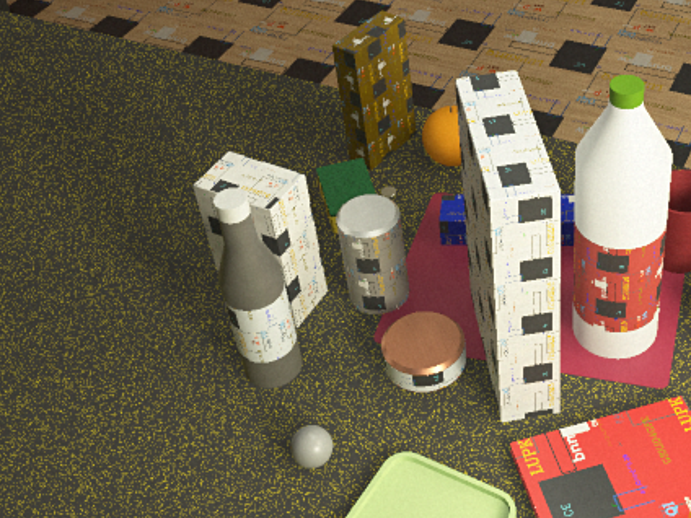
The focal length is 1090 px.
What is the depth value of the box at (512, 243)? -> 35.6 in, roughly.
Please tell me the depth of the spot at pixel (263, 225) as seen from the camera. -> Approximately 43.4 in.
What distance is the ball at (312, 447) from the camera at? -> Somewhere near 40.8 in.
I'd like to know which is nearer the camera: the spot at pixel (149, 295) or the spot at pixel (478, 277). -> I'd say the spot at pixel (478, 277).
